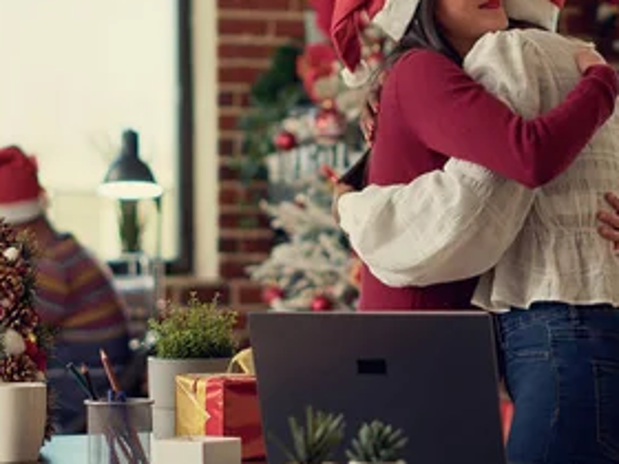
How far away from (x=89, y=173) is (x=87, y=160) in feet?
0.15

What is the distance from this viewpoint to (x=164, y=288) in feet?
24.4

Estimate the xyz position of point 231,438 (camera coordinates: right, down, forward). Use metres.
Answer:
(-0.09, 0.25, 2.68)

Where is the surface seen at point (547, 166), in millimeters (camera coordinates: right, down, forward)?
(310, -85, 2878)

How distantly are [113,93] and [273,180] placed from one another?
1013 millimetres

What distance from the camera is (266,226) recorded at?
7675 mm

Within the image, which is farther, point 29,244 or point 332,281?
point 332,281

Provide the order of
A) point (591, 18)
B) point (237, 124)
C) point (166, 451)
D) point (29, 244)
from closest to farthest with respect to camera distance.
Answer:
point (166, 451) < point (29, 244) < point (591, 18) < point (237, 124)

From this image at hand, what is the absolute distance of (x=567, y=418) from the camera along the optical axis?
2.93 meters

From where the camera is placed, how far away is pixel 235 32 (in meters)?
7.69

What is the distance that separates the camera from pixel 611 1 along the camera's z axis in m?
6.14

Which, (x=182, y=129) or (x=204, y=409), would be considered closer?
(x=204, y=409)

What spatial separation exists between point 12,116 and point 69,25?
380 mm

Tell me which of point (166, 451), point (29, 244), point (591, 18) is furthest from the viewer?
point (591, 18)

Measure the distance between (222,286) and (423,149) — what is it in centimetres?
465

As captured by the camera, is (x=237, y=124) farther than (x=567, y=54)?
Yes

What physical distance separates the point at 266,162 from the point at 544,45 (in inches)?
169

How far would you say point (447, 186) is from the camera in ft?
9.71

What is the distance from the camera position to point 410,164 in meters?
3.05

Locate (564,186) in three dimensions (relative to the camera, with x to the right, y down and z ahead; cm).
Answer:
(35, -6, 303)

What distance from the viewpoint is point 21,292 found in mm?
3182

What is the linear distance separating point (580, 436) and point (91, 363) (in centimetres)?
352

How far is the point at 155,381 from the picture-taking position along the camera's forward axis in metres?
2.98
